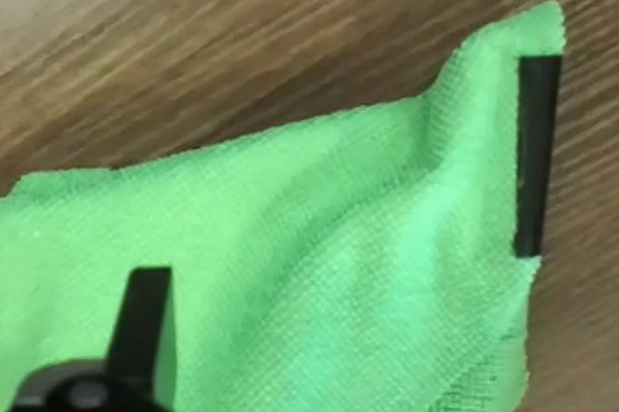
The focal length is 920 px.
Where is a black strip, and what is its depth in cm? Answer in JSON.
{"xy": [538, 156], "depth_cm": 23.8}
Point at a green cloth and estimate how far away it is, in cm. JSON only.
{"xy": [288, 256], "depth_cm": 25.1}
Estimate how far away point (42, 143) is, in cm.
25.2
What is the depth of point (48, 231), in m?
0.248
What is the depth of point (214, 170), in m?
0.245
